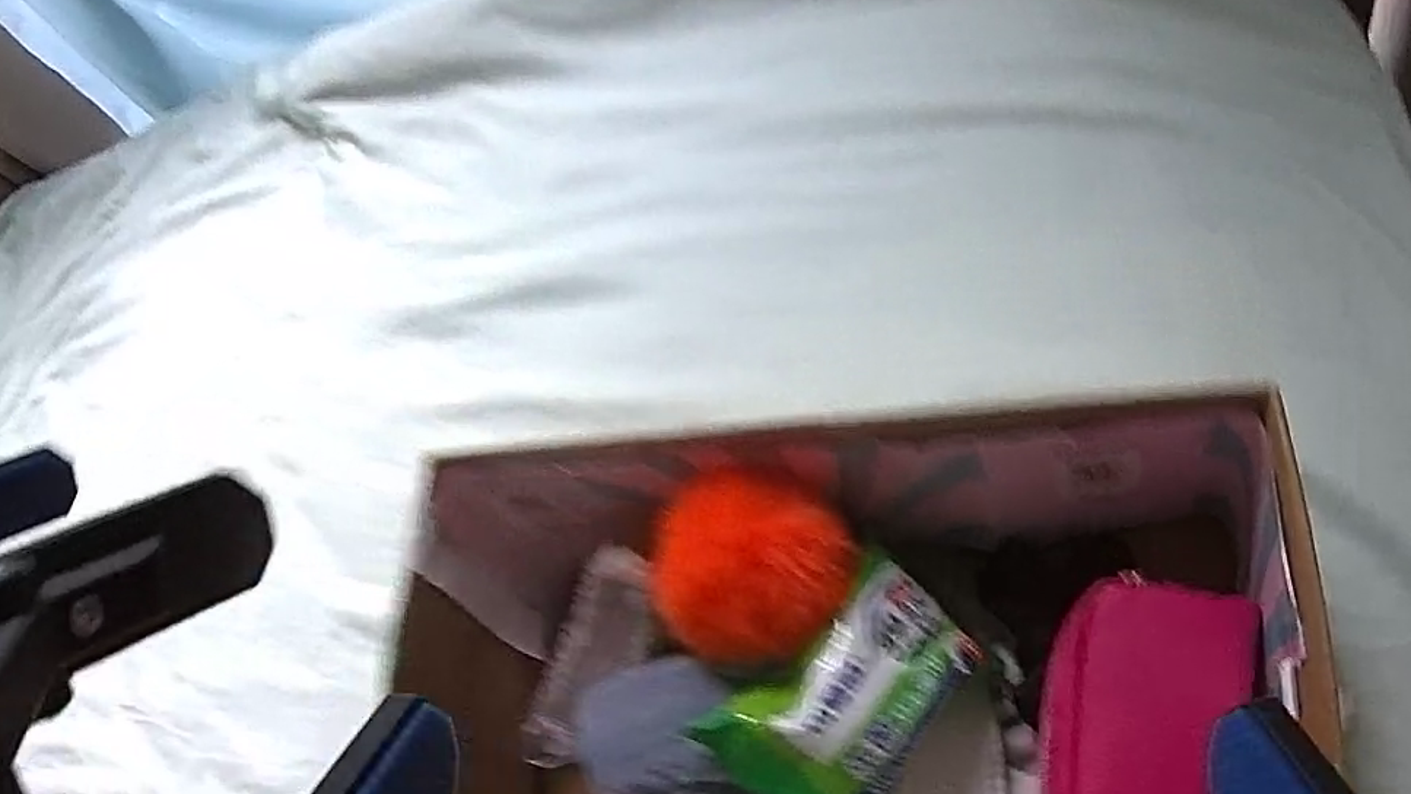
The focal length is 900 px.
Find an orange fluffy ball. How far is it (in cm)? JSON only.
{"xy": [752, 564], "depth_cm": 28.9}
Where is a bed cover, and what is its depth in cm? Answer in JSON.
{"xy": [898, 113], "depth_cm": 47.6}
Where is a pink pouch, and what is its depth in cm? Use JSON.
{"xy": [1138, 718], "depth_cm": 26.0}
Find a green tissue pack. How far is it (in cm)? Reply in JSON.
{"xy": [847, 710], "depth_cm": 27.4}
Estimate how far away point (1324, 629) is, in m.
0.217
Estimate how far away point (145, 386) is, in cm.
59.1
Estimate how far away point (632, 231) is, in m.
0.493
